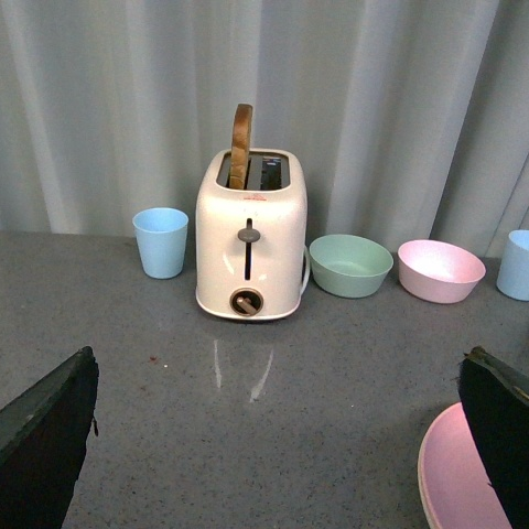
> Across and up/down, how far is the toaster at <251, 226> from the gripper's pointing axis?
right: 0.7 cm; down: 12.6 cm
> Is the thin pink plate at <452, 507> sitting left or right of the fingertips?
right
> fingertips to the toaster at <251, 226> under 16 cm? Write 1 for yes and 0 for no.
0
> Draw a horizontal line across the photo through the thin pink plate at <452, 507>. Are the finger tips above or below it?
above
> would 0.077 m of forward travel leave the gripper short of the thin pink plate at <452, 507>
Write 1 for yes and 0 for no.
1
